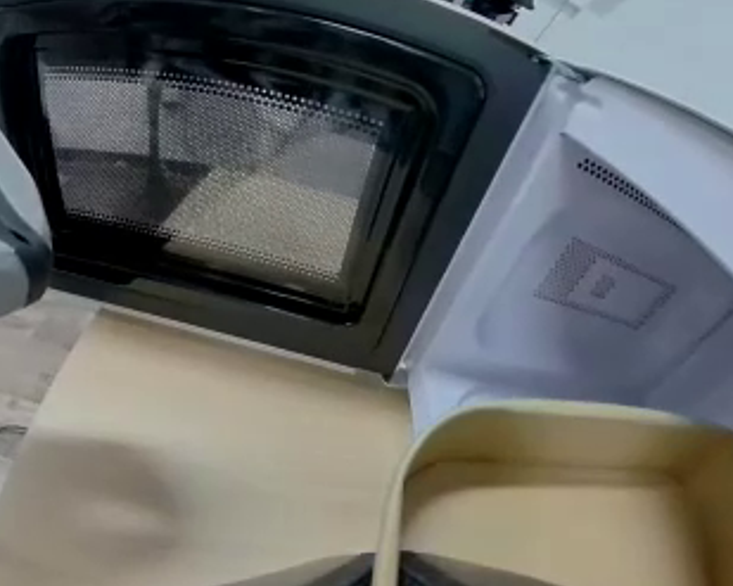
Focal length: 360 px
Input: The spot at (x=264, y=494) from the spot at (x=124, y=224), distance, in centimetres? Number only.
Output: 21.4
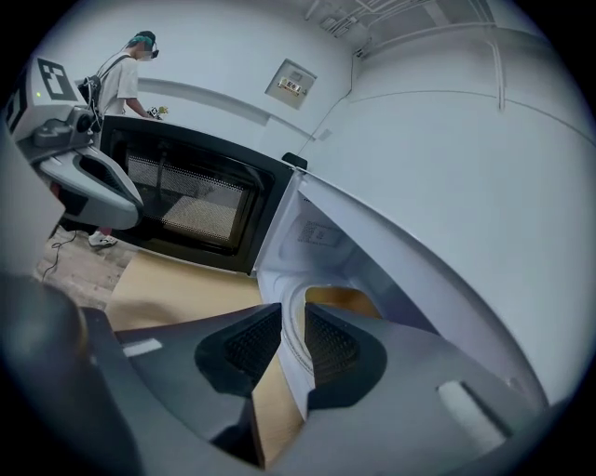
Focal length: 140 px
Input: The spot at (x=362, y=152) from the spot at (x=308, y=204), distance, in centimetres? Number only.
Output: 124.6
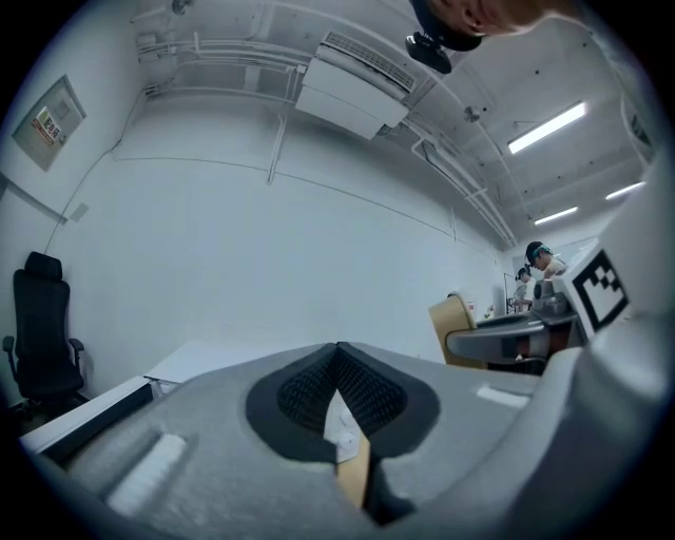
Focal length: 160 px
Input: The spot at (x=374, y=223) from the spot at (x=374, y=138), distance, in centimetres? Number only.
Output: 135.7
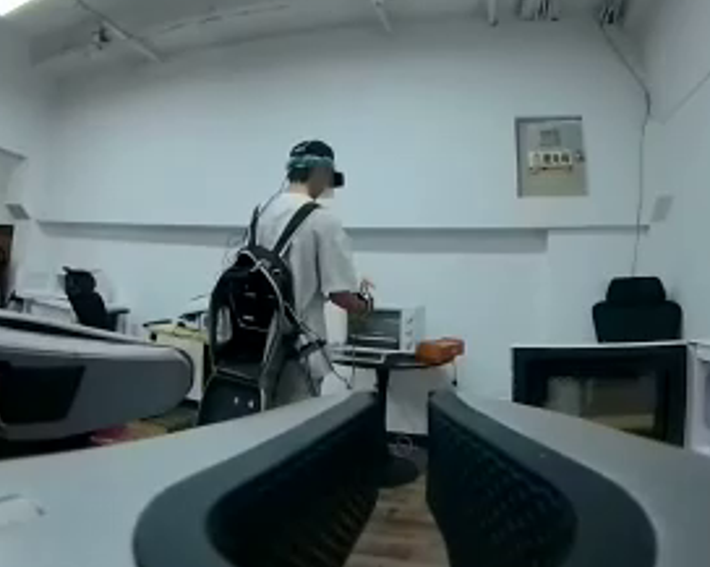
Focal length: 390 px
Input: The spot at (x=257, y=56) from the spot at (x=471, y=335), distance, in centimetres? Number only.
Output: 273.6
